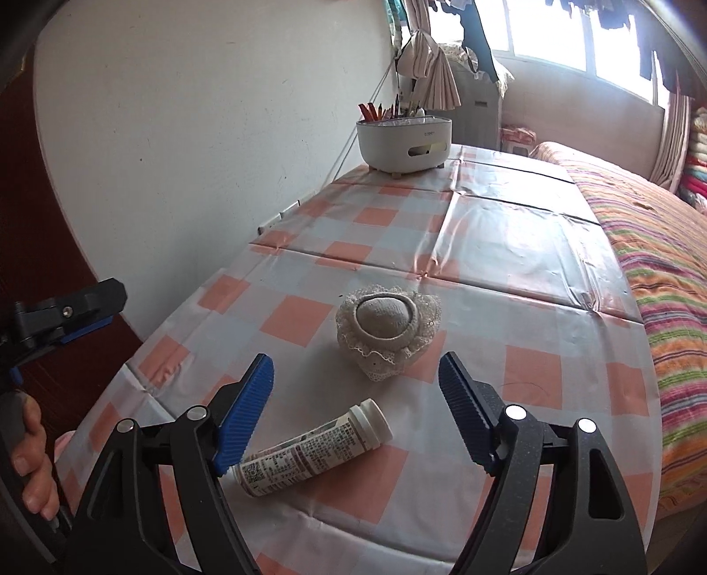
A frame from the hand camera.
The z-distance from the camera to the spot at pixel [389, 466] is 150 mm.
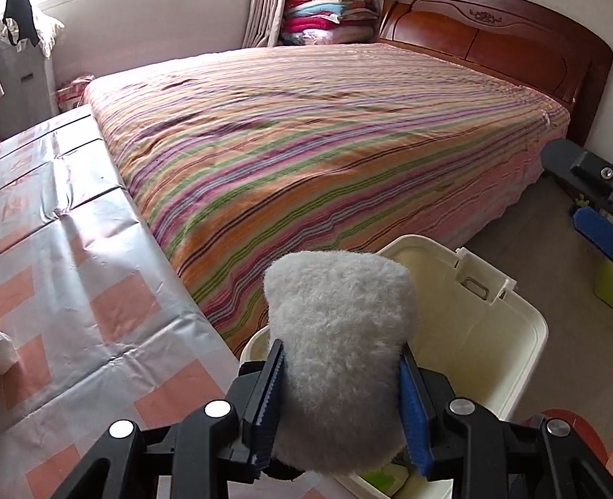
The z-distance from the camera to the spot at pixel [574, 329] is 785 mm.
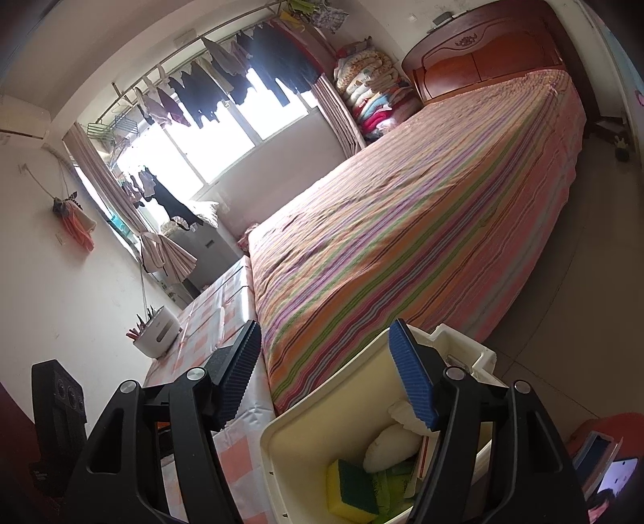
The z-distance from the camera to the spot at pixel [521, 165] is 437 mm.
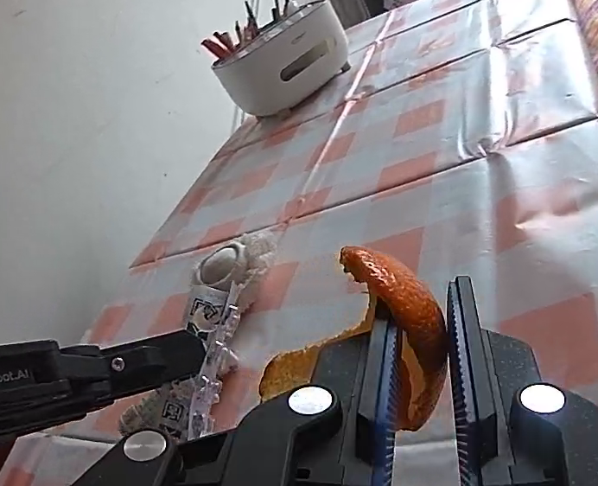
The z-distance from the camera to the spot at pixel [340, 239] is 436 mm.
